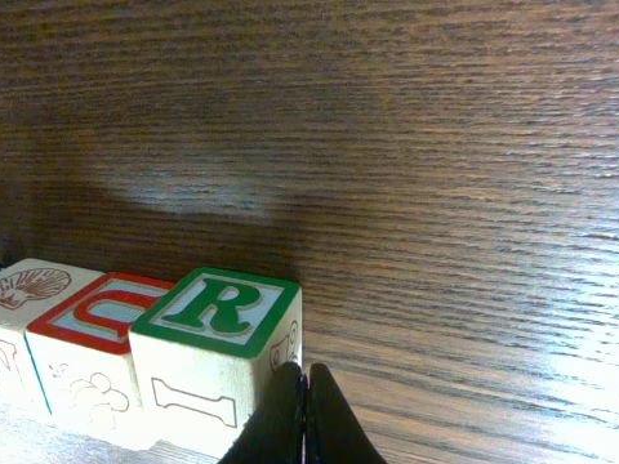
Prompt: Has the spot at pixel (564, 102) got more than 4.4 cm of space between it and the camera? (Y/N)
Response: Y

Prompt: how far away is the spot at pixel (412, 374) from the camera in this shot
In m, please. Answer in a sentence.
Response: Seen from the camera, the spot at pixel (412, 374) lies at a depth of 0.11 m.

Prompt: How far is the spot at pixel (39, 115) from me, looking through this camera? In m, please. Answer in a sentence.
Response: From the viewpoint of this photo, the spot at pixel (39, 115) is 0.11 m away.

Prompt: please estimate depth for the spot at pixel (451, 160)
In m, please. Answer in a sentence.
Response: The range from the camera to the spot at pixel (451, 160) is 0.08 m.

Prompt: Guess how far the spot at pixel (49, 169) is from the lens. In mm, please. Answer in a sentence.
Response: In camera coordinates, the spot at pixel (49, 169) has a depth of 115 mm.

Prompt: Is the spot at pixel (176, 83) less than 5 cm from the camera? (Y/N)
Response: N

